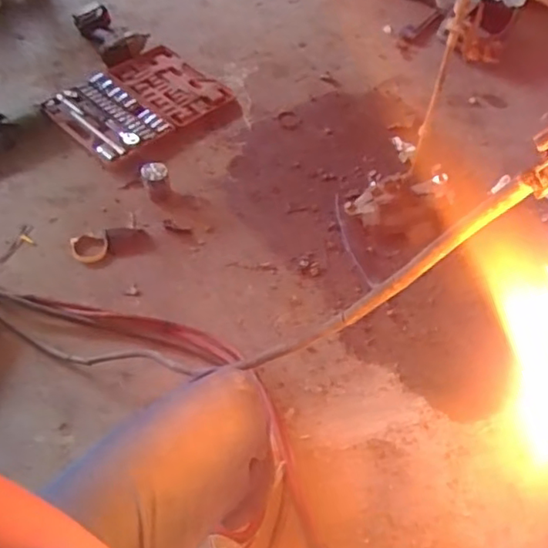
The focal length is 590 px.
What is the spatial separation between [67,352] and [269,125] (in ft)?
2.972

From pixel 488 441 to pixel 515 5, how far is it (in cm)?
164.9

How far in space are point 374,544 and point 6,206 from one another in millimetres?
1196

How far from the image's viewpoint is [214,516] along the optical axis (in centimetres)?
63.2

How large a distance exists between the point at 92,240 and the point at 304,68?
2.947 ft

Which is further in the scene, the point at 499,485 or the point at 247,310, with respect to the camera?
the point at 247,310

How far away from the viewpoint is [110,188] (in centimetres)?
158.3

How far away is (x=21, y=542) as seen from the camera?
37.9cm

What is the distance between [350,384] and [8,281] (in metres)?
0.838

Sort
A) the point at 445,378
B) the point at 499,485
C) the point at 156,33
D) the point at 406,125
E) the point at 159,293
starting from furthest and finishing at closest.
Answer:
1. the point at 156,33
2. the point at 406,125
3. the point at 159,293
4. the point at 445,378
5. the point at 499,485

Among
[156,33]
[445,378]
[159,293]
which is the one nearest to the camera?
[445,378]

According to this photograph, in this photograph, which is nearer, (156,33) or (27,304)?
(27,304)

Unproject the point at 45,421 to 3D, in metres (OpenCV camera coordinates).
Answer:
(-0.461, 0.300, 1.203)

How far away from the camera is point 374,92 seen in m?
1.855

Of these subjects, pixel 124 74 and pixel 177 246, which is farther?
pixel 124 74

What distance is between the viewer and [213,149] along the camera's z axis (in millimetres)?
1701

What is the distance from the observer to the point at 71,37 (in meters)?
1.967

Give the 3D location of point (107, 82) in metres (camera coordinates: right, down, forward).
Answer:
(-0.486, -0.562, 1.774)

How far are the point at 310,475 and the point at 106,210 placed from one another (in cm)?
84.9

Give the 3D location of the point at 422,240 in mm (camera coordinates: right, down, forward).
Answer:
(361, -82, 1413)

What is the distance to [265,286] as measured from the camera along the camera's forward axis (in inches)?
55.68

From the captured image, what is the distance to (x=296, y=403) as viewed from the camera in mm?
1244

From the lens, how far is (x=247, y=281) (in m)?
1.425
